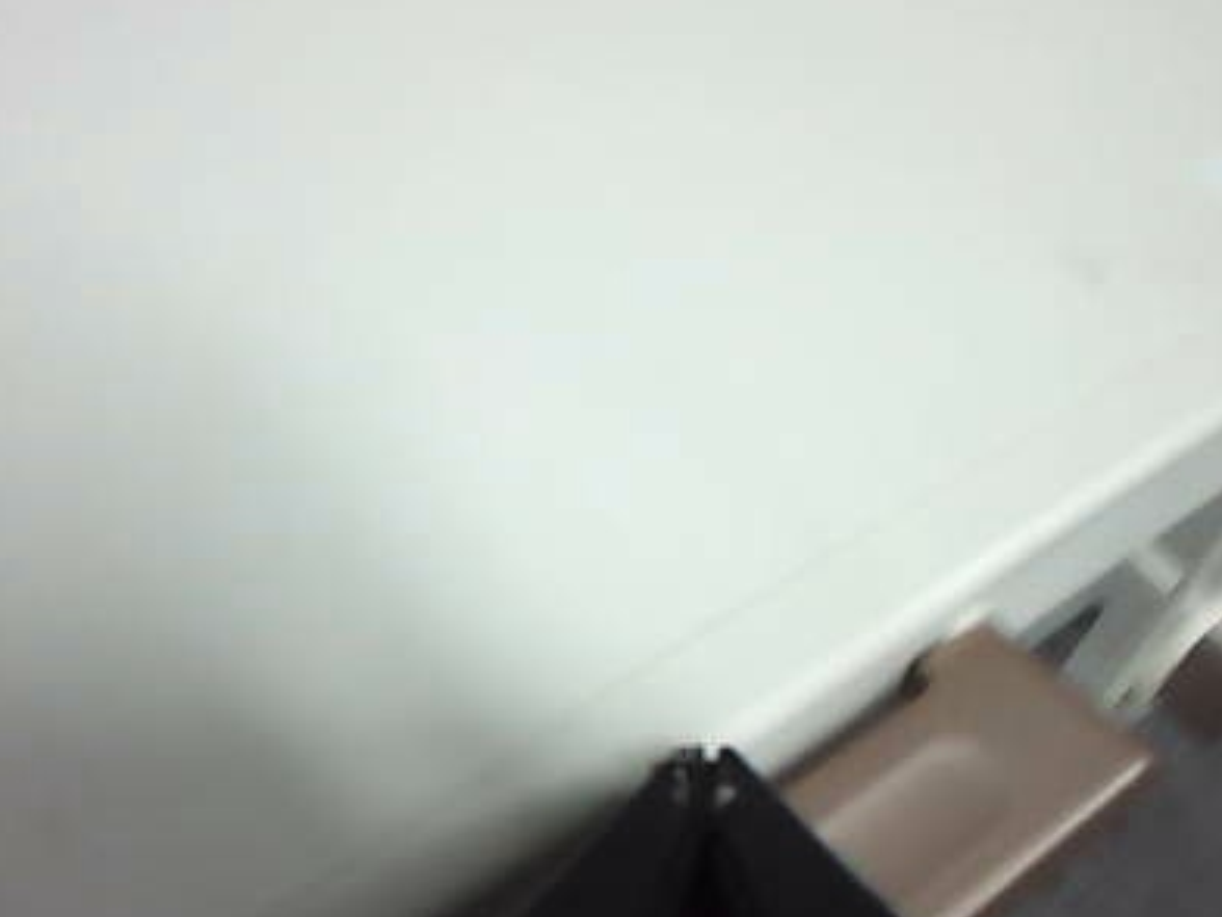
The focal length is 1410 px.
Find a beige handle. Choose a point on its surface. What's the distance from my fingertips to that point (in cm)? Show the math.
Where the fingertips would meet: pixel (714, 850), depth: about 12.3 cm
Beige handle: pixel (977, 806), depth: about 15.9 cm
Ahead = object depth - fingertip depth = 15.9 - 12.3 = 3.6 cm
Right of the fingertips: about 3.0 cm
Down from the fingertips: about 0.4 cm
Total distance = sqrt(ahead^2 + right^2 + down^2) = sqrt(3.6^2 + 3.0^2 + 0.4^2) = 4.7 cm
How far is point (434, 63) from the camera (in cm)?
21.1
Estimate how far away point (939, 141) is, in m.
0.215
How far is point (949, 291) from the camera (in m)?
0.196
